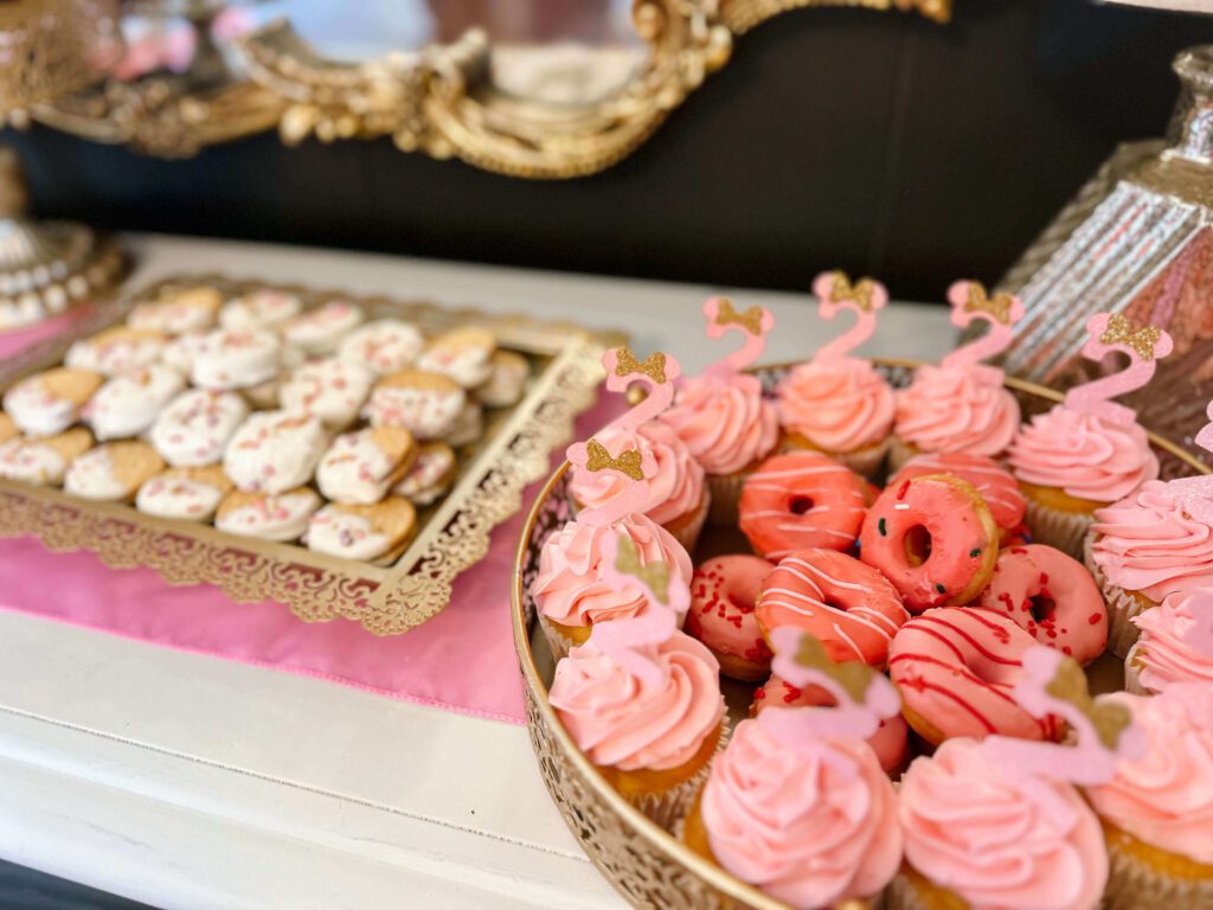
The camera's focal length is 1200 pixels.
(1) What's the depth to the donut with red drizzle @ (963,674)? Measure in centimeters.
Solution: Looks like 44.5 centimeters.
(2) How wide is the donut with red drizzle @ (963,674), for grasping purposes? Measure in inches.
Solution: About 2.8 inches across.
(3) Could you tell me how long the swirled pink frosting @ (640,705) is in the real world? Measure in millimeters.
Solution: That's around 63 millimeters.
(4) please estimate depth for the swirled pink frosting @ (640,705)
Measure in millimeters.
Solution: Close to 434 millimeters.
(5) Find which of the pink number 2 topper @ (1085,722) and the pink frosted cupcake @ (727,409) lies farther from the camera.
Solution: the pink frosted cupcake
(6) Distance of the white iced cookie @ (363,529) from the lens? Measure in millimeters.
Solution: Somewhere near 575 millimeters.
